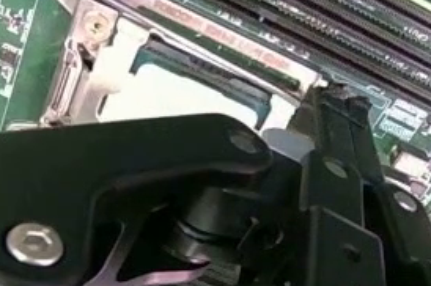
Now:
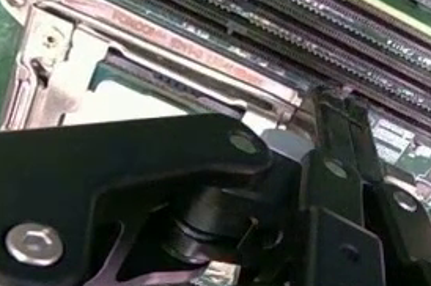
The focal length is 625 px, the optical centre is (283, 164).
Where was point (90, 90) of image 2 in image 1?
[131, 73]
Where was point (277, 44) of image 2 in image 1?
[304, 30]
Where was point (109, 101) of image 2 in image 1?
[148, 83]
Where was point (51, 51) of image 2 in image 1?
[96, 36]
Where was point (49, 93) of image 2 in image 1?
[93, 76]
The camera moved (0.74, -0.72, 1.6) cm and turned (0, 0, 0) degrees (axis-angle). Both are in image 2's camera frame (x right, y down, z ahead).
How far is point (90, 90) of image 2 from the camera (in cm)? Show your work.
Match in image 1: (131, 73)
Lens distortion: small
With the camera's turn undone = (131, 73) rotated by (0, 0, 0) degrees = (131, 73)
Shift in x = 131 - 90 = 41 px
Pixels from centre = 131 - 283 = -152 px
Depth = (focal length · move right - pixels from centre · move ahead) / shift = (625 · 0.74 - (-152) · 1.6) / 41 = (462.5 - (-243.2)) / 41 = 705.7 / 41 = 17.2 cm
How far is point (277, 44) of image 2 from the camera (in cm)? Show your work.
Match in image 1: (304, 30)
Lens distortion: small
With the camera's turn undone = (304, 30) rotated by (0, 0, 0) degrees = (304, 30)
Shift in x = 304 - 277 = 27 px
Pixels from centre = 304 - 283 = 21 px
Depth = (focal length · move right - pixels from centre · move ahead) / shift = (625 · 0.74 - 21 · 1.6) / 27 = (462.5 - 33.6) / 27 = 428.9 / 27 = 15.9 cm
